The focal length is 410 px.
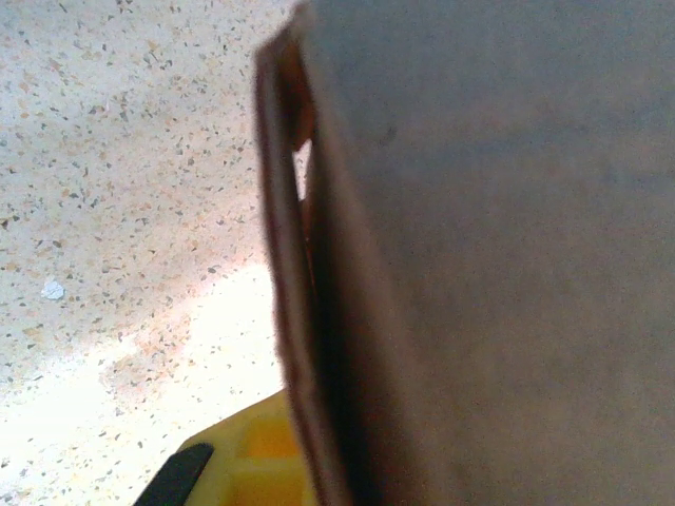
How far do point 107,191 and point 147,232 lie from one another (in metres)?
0.026

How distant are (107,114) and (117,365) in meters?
0.116

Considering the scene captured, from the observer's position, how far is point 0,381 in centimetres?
16.4

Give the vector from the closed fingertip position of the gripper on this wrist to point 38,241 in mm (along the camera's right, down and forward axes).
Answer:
(-122, -38, 72)

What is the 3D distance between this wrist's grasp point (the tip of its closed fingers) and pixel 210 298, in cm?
15.0

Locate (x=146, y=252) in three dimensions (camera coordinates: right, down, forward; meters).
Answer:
(-0.092, 0.000, 0.196)

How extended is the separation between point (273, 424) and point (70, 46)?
17.1cm

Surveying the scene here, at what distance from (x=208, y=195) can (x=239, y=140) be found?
3.4 cm

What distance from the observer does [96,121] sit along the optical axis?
0.171 meters

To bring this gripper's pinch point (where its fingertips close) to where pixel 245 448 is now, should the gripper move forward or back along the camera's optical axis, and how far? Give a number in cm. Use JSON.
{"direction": "back", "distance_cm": 2.8}

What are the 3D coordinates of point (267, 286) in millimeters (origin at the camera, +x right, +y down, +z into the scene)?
(-43, 21, 251)

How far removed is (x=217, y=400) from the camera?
9.50 inches

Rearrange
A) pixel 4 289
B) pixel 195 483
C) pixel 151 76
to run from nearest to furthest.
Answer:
pixel 195 483, pixel 4 289, pixel 151 76

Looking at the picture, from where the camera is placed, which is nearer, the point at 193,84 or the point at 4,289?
the point at 4,289

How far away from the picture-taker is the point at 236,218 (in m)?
0.228

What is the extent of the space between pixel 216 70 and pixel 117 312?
12.7 centimetres

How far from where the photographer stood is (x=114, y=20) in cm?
16.9

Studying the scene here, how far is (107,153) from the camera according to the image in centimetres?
17.6

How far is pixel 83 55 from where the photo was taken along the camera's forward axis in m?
0.164

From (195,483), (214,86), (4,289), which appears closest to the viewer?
(195,483)

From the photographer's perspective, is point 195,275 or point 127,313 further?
point 195,275

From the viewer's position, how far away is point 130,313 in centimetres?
19.6

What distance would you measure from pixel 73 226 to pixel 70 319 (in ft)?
0.136

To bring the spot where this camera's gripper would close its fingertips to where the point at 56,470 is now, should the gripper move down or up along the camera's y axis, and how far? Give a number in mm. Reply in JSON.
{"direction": "down", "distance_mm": 65}

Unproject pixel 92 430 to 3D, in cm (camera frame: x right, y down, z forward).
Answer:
(-11.7, 8.5, 19.3)

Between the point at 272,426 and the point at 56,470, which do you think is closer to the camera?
the point at 272,426

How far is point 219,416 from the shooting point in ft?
0.801
